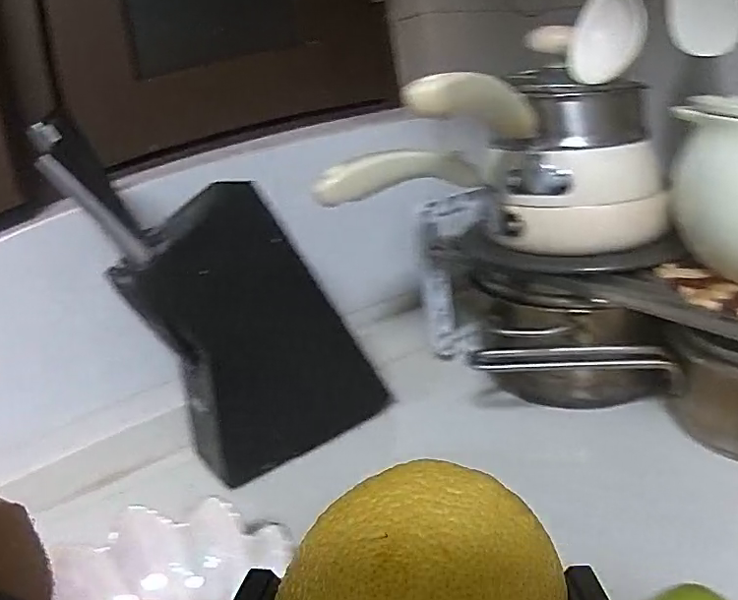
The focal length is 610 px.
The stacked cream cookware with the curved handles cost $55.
- For the log: distance between the spot at pixel (12, 63) and the shell-shaped dish at (172, 546)? Round it. Spell it out.
- Forty-five centimetres.
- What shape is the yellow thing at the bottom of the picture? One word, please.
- Round
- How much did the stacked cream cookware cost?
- $55
- Say the depth of the spot at pixel (384, 20). Round it. Spell it out.
- Sixty-three centimetres.
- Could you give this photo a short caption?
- Gripper holding citrus in a kitchen
- How far is the spot at pixel (727, 271) located from the spot at pixel (728, 329)? Round it. Spell it out.
- Six centimetres.
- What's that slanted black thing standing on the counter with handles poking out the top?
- A knife block
- At what distance from the camera does the shell-shaped dish at (172, 546) appear? Round it. Spell it out.
- Thirty-five centimetres.
